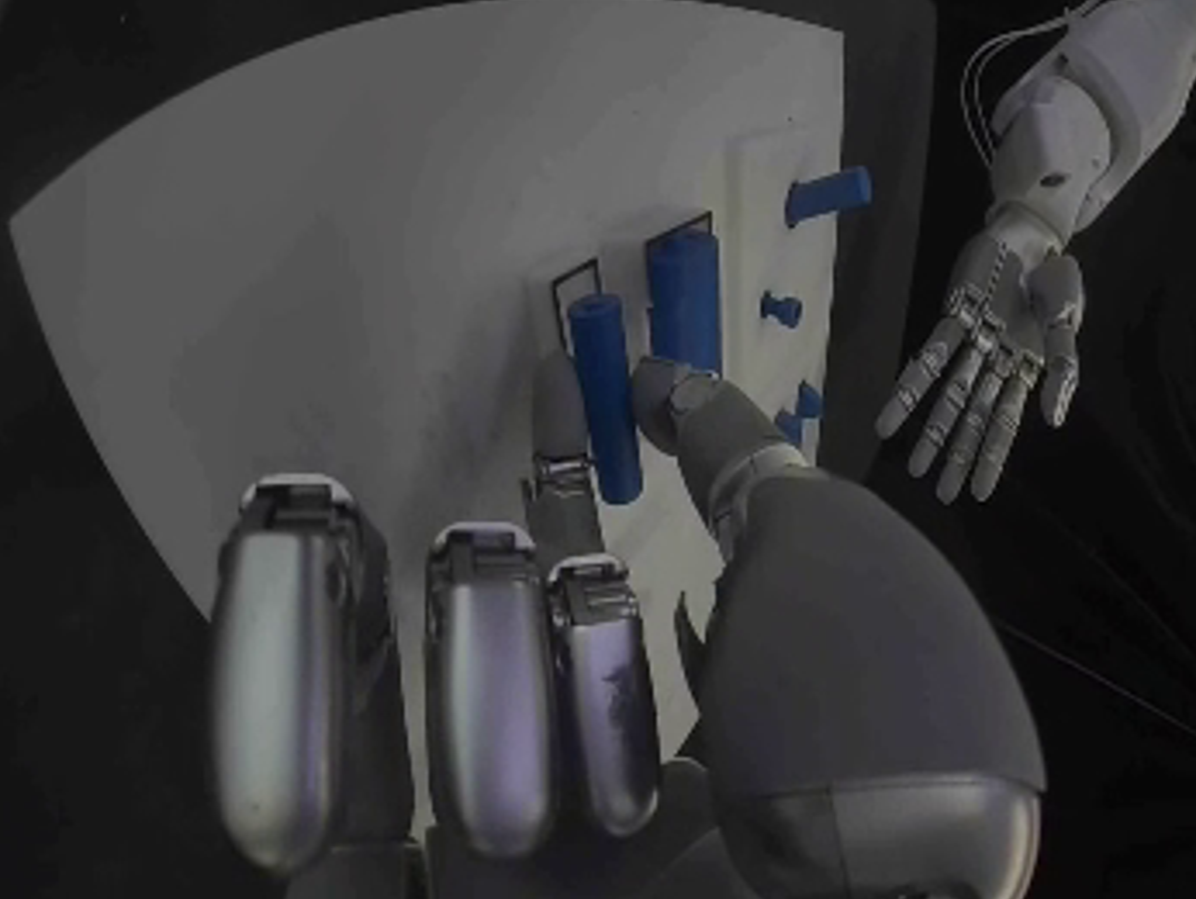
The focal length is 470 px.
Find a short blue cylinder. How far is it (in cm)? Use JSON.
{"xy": [682, 271], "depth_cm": 15.3}
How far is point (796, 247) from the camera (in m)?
0.274
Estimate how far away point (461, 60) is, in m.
0.101
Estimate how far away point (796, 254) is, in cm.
27.7
